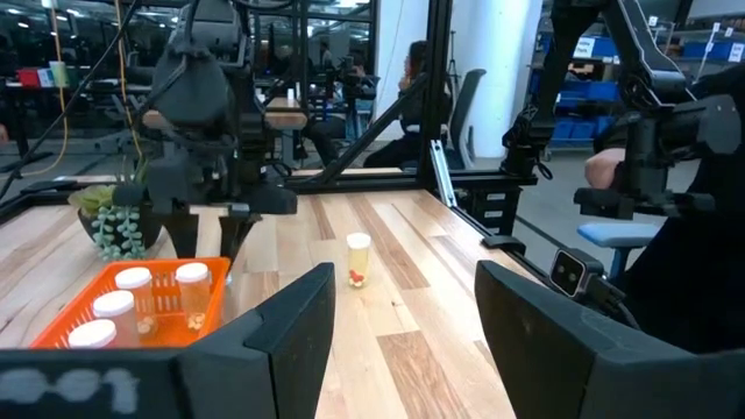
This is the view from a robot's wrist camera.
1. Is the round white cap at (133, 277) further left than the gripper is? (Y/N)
Y
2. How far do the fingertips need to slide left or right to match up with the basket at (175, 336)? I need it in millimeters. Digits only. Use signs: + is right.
-198
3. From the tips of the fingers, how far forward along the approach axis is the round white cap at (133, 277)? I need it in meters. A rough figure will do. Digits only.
0.19
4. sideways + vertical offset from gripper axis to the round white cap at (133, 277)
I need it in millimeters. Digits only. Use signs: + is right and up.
(-223, -110)
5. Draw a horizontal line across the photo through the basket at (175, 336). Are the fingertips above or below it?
above
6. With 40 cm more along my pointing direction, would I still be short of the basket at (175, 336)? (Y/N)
N
